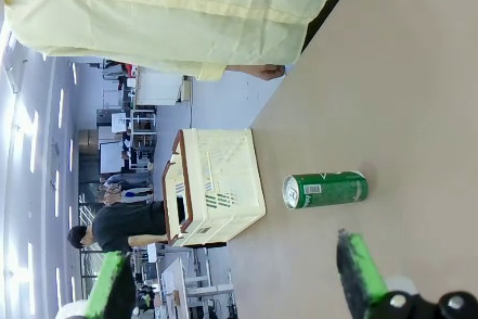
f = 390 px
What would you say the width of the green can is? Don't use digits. Five centimetres.
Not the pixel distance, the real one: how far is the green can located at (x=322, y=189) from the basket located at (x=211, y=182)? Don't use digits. Forty-six centimetres.
